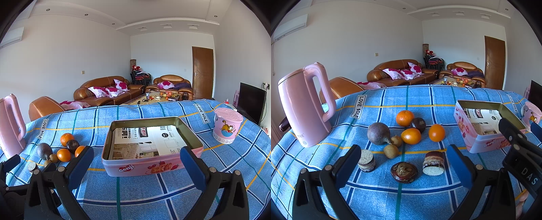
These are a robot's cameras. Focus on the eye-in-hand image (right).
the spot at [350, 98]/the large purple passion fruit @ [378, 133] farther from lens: spot at [350, 98]
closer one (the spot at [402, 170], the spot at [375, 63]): spot at [402, 170]
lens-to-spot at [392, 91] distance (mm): 342
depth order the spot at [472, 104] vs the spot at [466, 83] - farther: spot at [466, 83]
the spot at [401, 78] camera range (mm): 2154
